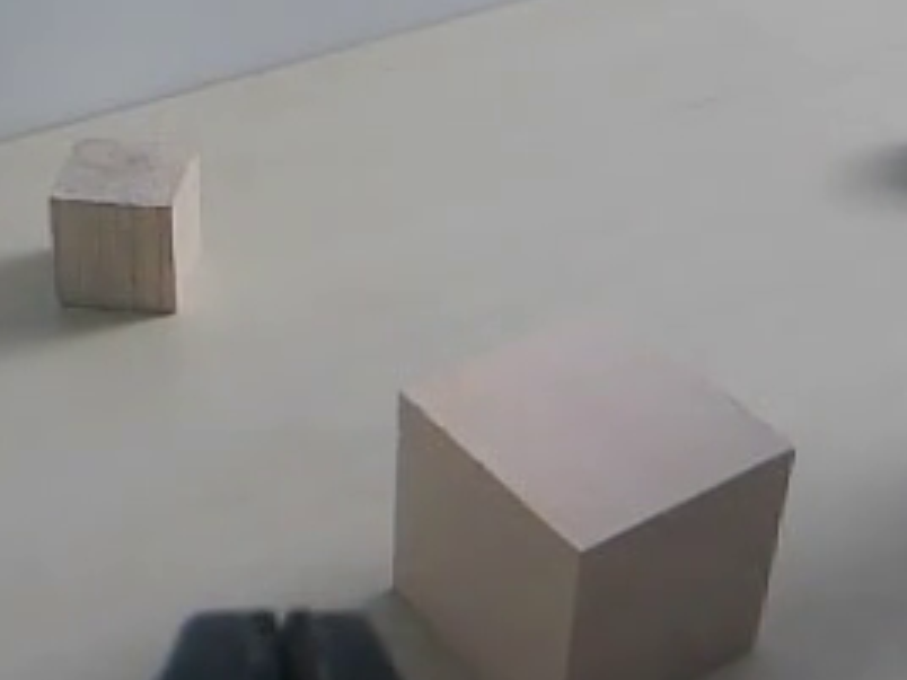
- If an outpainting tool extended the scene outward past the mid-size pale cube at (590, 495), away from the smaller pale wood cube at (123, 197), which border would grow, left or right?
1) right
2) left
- 1
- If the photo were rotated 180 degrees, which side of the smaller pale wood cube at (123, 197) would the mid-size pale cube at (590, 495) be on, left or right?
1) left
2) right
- 1
